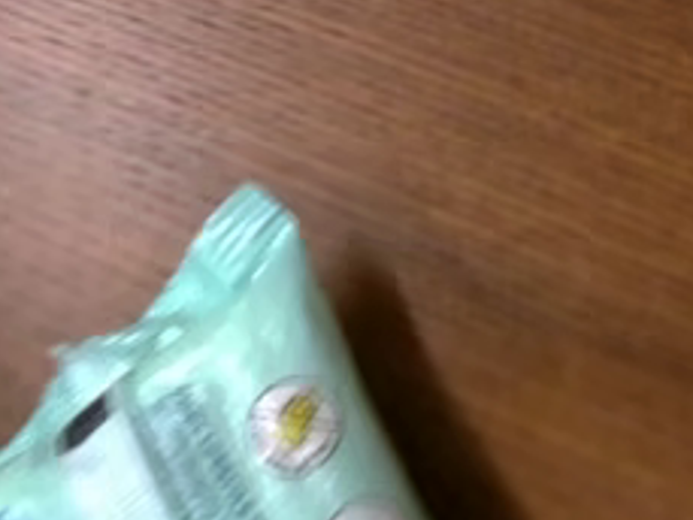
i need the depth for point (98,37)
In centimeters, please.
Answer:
18.0 cm.
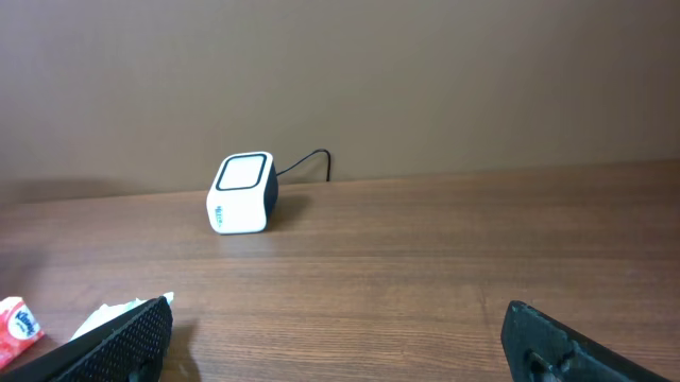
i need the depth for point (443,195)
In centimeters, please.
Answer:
54.0 cm.
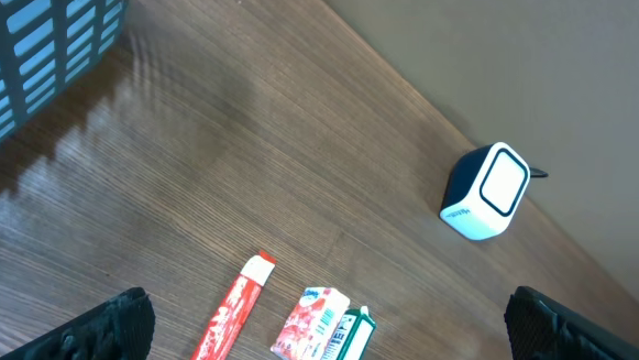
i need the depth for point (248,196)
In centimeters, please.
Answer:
38.1 cm.
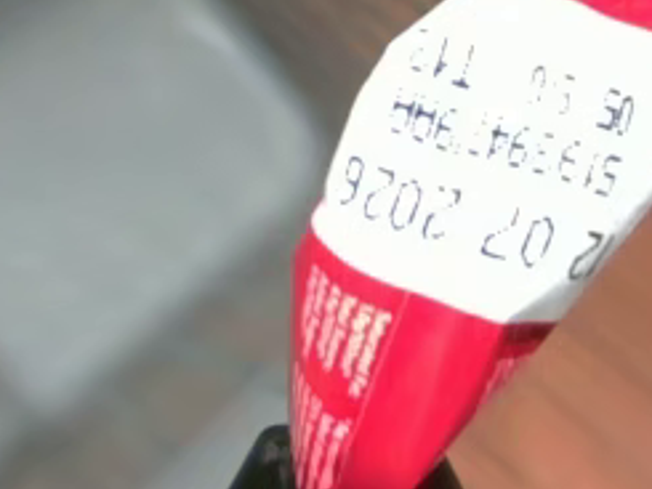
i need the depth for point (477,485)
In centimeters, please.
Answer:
53.0 cm.
